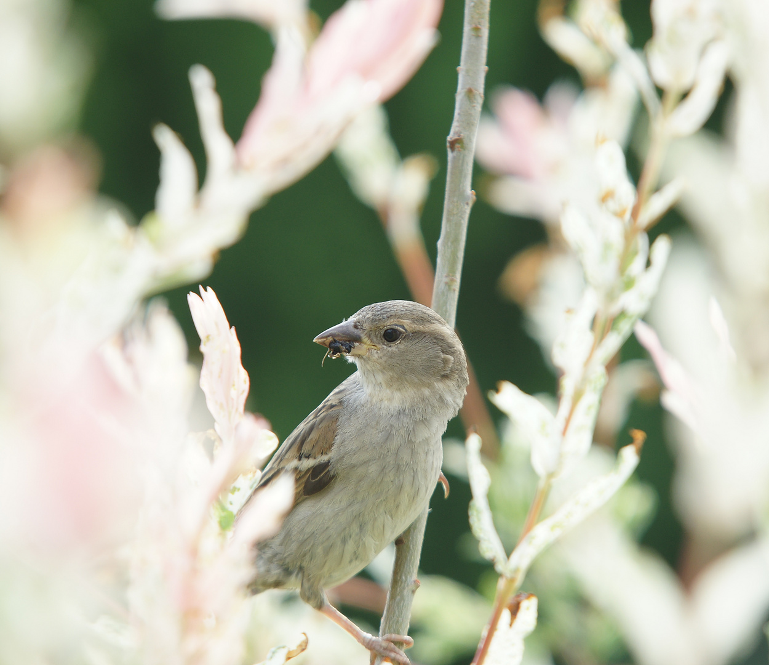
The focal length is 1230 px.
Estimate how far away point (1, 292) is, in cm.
24.3
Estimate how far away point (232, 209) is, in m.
0.242
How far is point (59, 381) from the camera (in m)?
0.221
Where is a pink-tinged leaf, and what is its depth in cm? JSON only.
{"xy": [219, 363], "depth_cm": 23.7}
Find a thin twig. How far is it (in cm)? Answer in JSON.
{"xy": [423, 293], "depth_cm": 36.4}
